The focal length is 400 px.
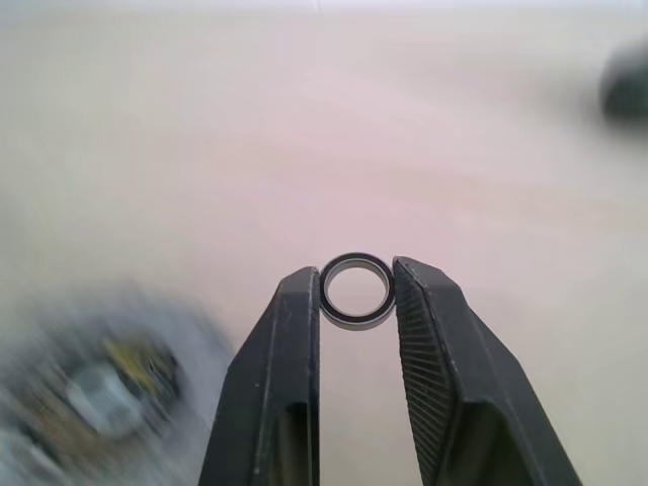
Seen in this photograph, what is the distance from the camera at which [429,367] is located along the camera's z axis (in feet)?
0.221

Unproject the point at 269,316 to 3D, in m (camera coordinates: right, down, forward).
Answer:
(-0.009, 0.014, 0.073)

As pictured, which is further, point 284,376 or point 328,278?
point 328,278

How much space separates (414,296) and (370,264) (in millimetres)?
27

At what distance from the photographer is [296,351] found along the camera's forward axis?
6.5 centimetres

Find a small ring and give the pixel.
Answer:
[356, 290]

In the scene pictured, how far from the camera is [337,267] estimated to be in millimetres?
105

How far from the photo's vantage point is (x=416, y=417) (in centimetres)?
7.5

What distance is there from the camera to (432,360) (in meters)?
0.066

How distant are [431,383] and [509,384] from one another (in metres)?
0.012

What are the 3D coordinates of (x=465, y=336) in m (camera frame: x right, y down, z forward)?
(0.024, 0.015, 0.065)

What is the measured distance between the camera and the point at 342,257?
0.106 meters

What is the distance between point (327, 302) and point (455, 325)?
0.039m

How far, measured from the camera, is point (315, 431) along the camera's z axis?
0.061 metres

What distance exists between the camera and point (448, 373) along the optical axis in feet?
0.198
